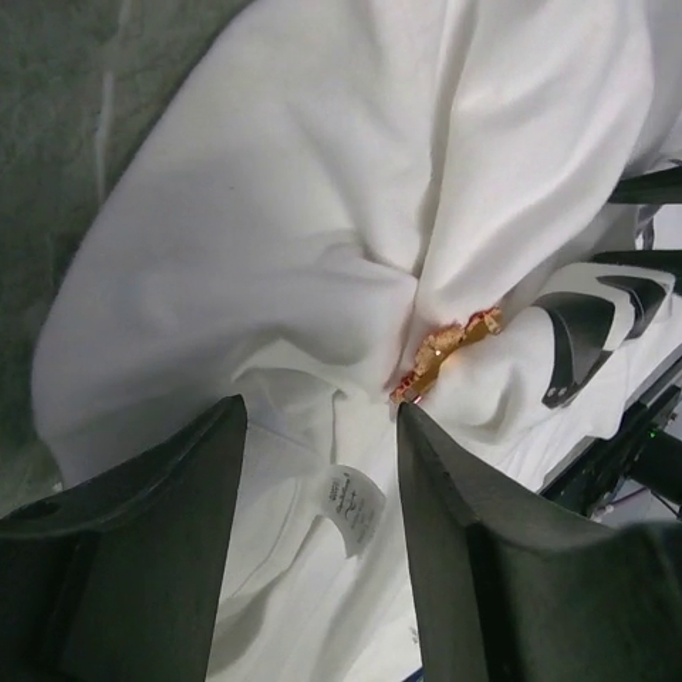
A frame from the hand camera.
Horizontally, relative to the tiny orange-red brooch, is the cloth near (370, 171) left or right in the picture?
Left
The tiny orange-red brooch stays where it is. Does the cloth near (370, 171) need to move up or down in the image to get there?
Down
